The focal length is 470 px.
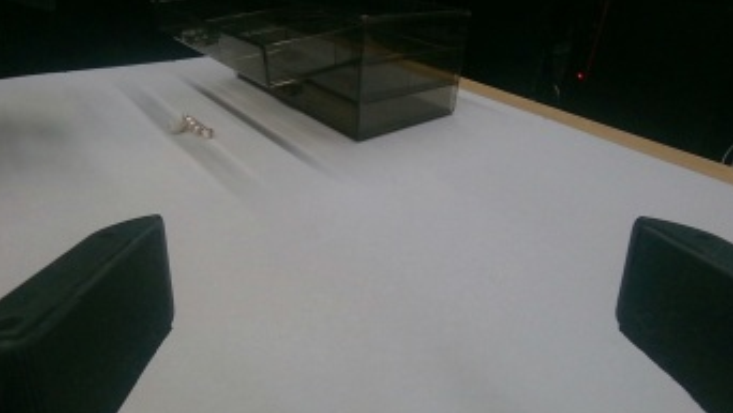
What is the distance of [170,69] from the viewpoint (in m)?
0.559

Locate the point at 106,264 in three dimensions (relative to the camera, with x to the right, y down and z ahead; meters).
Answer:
(-0.039, 0.009, 0.068)

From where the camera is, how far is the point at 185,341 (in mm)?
206

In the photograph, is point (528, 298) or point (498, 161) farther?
point (498, 161)

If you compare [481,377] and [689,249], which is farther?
[481,377]

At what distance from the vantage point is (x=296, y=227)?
0.956 ft

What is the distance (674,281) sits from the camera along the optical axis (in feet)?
0.258

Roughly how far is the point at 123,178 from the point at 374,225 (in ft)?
0.602

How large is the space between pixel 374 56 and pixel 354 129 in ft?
0.213

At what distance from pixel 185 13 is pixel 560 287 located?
1.211 feet

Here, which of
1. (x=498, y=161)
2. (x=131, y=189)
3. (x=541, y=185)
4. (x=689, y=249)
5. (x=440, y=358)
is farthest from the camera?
(x=498, y=161)

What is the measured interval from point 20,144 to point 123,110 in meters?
0.099

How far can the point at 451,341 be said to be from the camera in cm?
22.1

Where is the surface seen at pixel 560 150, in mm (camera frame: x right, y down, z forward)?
(176, -51, 434)

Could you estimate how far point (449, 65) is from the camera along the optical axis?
0.443 metres

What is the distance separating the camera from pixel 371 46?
374mm

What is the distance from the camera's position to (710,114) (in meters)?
1.596

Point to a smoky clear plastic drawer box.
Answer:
[339,46]
